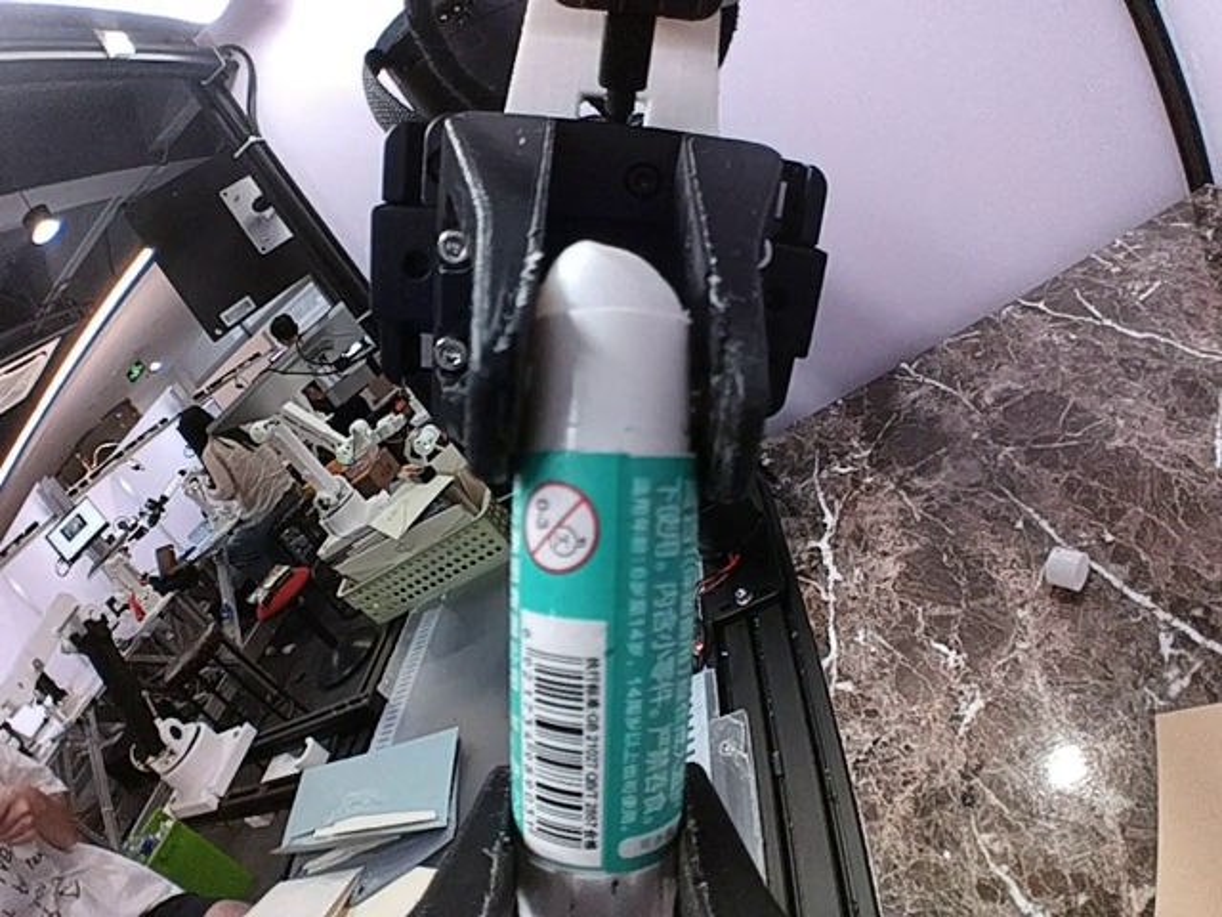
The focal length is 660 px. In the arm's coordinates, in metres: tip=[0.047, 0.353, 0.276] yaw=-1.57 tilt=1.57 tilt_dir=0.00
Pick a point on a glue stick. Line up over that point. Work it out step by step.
Glue stick: pixel (585, 648)
Going straight down, the gripper lands: below the image
Error right in the image ≈ 0.017 m
Error up in the image ≈ -0.005 m, after correcting for the viewing angle (in raw pixels, the point is above the landing spot)
Image right, in the arm's axes = (cos(yaw), sin(yaw)) = (cos(-1.57), sin(-1.57)) = (0.001, -1.000)
Image up, in the arm's axes = (-sin(yaw), cos(yaw)) = (1.000, 0.001)
Move = error right · image right + error up · image up = 0.017 · (0.001, -1.000) + (-0.005) · (1.000, 0.001) = (-0.005, -0.017) m
New position = tip + move = (0.047, 0.353) + (-0.005, -0.017) = (0.042, 0.336) m
Distance to move = √((-0.005)² + (-0.017)²) = 0.018 m
Already lined up (within 0.02 m)? 0.018 < 0.02, so yes
